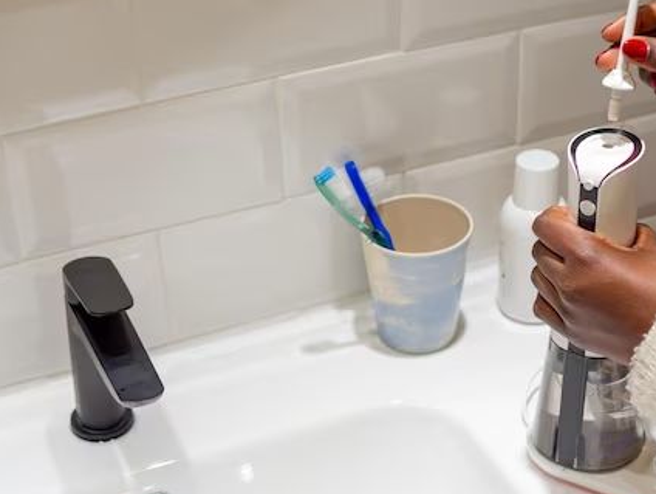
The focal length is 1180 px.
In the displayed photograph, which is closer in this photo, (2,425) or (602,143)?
(602,143)

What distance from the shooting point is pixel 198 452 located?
853mm

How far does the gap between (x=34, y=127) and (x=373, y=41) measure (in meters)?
0.26

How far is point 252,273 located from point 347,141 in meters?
0.13

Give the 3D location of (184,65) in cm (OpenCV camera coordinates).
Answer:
(-10, -13, 83)

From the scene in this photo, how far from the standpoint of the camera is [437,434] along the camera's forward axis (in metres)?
0.88

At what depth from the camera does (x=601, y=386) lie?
78cm

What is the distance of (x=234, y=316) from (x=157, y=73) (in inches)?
8.6

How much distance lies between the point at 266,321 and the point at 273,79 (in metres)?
0.21

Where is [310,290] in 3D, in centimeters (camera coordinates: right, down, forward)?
(-1, 4, 96)

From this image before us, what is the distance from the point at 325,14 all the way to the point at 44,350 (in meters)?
0.33

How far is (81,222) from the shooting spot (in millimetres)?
853

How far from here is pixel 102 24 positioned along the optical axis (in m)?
0.80

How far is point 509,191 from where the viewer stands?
3.28 feet

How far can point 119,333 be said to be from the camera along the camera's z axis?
30.8 inches

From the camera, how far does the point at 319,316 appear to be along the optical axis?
97 cm

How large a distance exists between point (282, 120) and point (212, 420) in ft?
0.75

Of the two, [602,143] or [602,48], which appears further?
[602,48]

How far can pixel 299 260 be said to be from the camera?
3.10 feet

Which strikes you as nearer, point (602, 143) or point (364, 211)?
point (602, 143)

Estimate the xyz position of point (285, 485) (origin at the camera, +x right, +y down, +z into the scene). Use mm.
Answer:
(-31, 176, 878)
